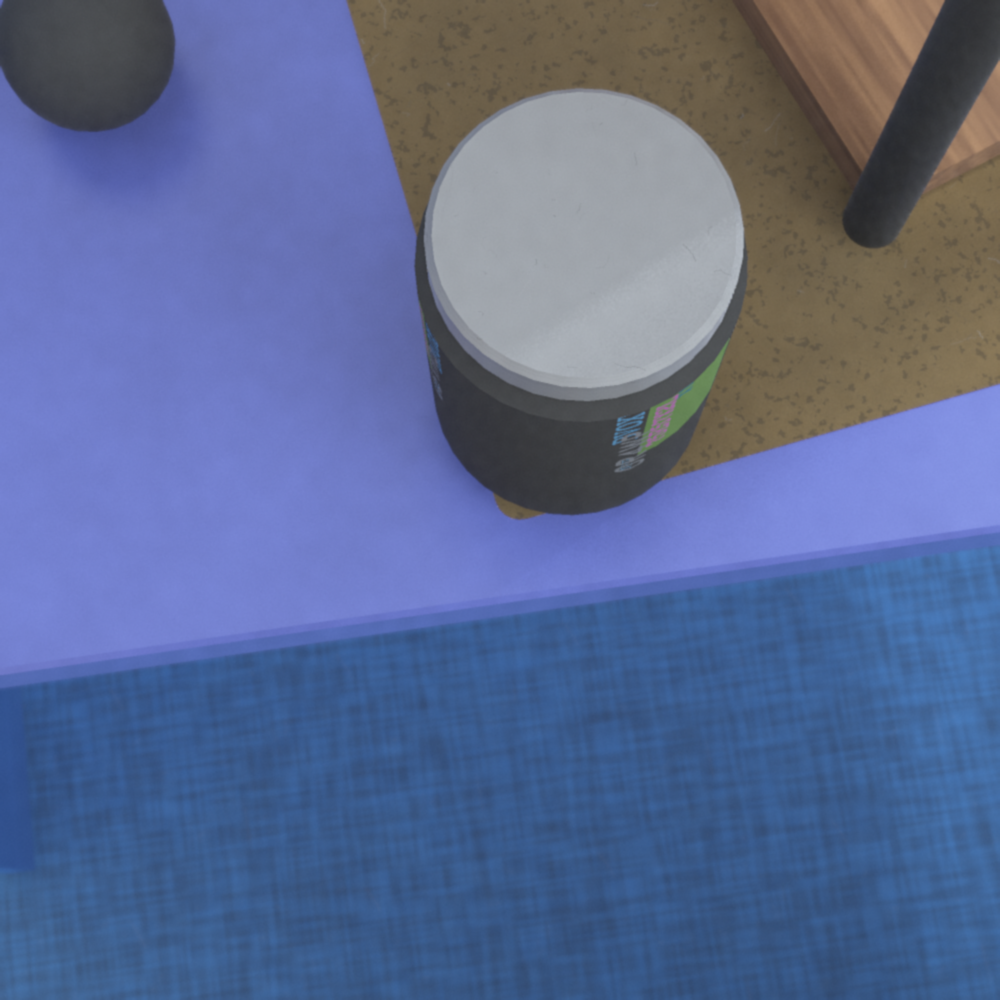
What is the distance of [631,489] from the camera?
51.3 cm

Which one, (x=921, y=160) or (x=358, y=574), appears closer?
(x=921, y=160)

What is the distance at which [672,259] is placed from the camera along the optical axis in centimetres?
41.4

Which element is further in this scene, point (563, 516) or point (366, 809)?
point (366, 809)

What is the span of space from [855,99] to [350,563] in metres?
0.224

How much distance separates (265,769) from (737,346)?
3.157ft

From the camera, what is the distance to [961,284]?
55.2cm

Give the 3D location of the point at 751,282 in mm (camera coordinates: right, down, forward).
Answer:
(83, -72, 553)

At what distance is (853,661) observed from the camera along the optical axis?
4.734 feet

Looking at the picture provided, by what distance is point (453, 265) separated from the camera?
1.358 feet

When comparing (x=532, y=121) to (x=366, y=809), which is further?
(x=366, y=809)

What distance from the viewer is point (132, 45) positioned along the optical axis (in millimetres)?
524

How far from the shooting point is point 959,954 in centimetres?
138.6

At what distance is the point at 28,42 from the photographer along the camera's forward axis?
519mm

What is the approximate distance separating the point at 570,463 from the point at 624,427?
34 millimetres

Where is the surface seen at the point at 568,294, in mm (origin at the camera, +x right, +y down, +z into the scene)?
(17, -51, 412)

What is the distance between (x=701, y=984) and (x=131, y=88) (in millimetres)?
1041
